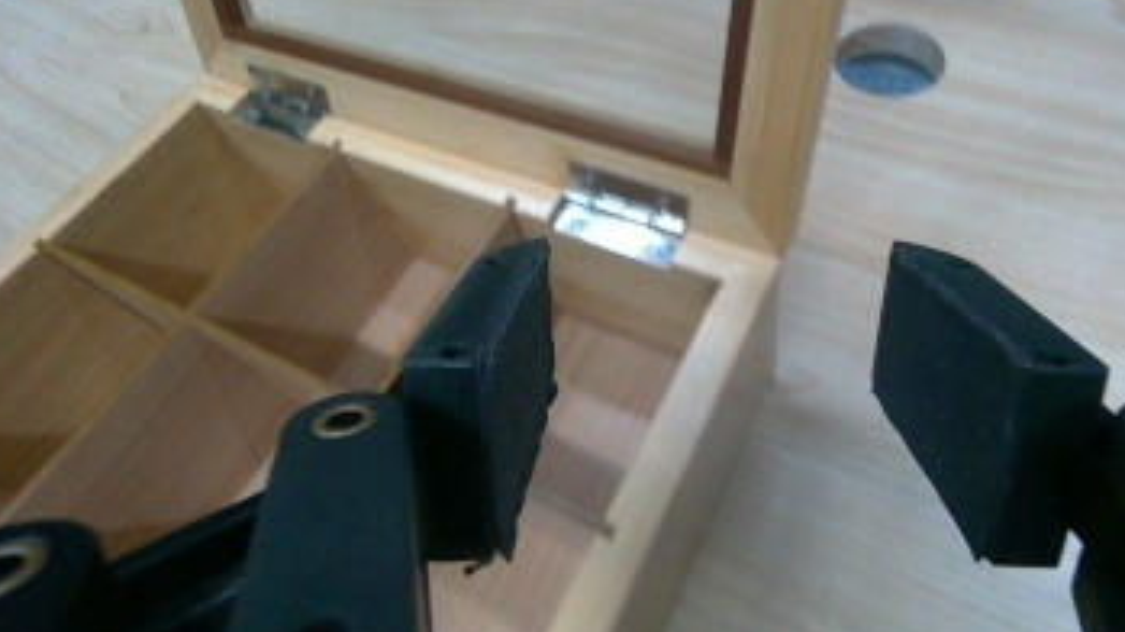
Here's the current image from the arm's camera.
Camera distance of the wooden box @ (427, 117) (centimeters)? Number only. 21.7
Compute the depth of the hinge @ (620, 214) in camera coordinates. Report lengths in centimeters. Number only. 19.8
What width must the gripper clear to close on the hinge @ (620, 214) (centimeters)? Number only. 2.1
